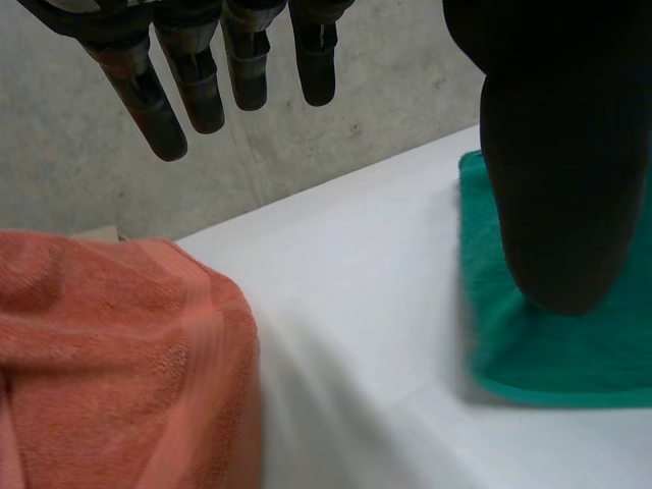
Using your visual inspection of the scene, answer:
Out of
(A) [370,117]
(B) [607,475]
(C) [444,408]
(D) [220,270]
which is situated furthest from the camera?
(A) [370,117]

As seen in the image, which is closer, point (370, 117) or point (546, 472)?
point (546, 472)

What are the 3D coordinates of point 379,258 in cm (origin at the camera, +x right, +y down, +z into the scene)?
(4.9, 1.0, 37.6)

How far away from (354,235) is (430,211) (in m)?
0.09

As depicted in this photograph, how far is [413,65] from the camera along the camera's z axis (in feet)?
2.51

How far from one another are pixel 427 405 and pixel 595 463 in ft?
0.25

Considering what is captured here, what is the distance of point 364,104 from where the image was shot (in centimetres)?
74.6

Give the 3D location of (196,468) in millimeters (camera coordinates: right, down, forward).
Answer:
(-66, 111, 201)

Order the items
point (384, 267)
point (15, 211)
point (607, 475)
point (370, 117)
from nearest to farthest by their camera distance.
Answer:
point (607, 475), point (384, 267), point (15, 211), point (370, 117)

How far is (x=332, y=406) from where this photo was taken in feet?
0.75

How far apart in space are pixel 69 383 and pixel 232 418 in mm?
102

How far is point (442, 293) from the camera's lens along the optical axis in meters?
0.30

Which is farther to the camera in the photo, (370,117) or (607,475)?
(370,117)

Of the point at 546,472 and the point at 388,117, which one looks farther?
the point at 388,117

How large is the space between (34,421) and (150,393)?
0.197 feet

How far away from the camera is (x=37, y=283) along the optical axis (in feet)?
0.83

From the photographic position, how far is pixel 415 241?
1.269 ft

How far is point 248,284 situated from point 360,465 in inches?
9.53

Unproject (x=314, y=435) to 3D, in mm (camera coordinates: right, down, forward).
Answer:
(-7, 101, 214)

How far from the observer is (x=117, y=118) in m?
0.60

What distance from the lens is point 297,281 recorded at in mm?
379

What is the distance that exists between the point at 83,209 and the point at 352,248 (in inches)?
17.69

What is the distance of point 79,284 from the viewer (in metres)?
0.28
